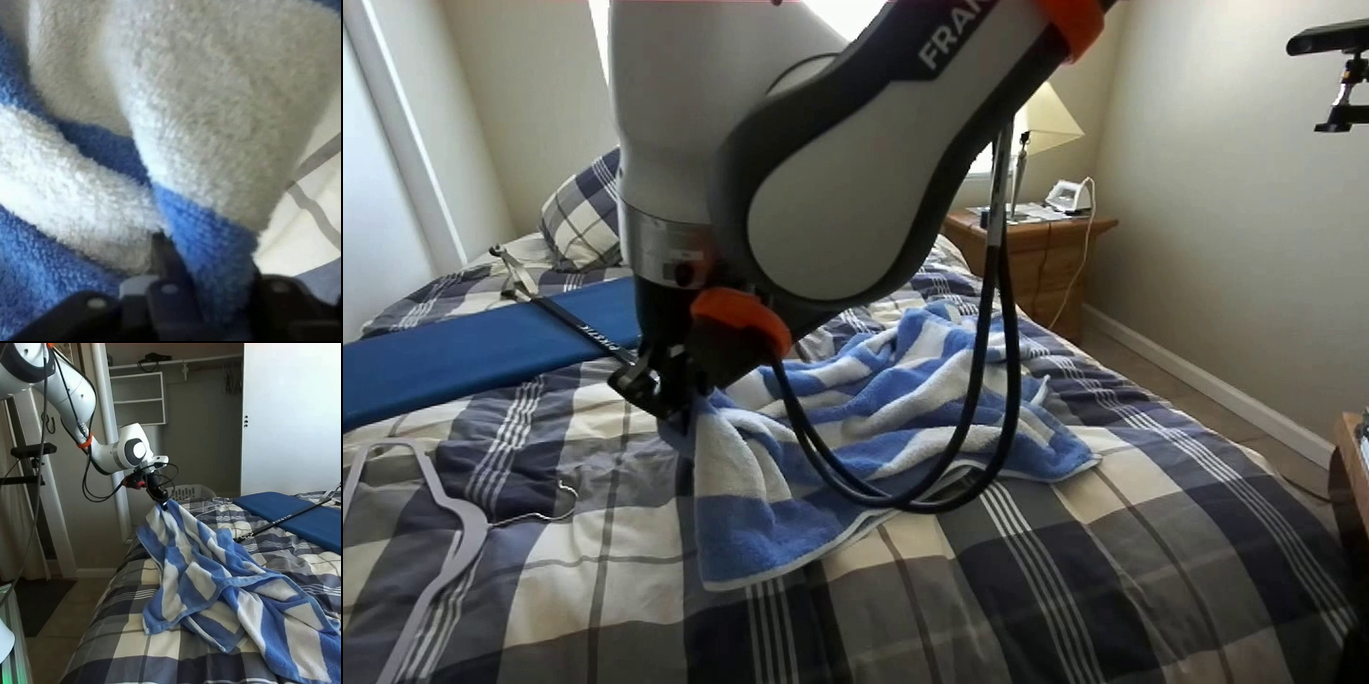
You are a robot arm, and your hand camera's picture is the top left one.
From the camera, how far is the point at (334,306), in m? 0.130 meters
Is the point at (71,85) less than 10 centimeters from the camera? no
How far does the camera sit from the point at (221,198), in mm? 135 millimeters
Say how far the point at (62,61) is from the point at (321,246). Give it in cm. 27.4 centimeters
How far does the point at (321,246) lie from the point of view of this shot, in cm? 38.3 centimeters
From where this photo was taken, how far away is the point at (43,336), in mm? 103 millimeters
